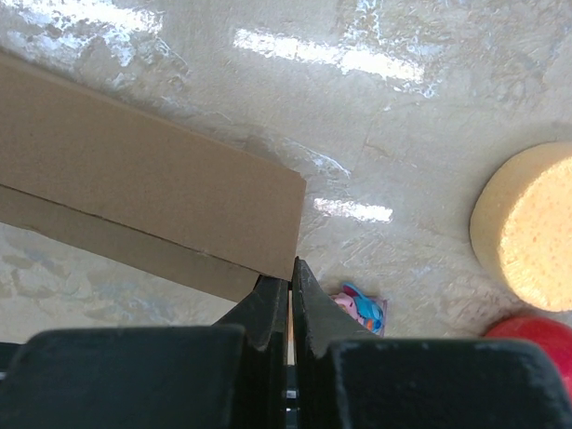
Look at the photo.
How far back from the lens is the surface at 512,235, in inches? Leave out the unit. 8.6
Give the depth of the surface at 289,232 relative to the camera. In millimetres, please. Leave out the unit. 131
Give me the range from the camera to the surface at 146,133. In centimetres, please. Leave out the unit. 13.2
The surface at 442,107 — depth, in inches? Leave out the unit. 9.1
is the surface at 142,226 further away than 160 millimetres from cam No.
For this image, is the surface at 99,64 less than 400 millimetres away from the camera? Yes.
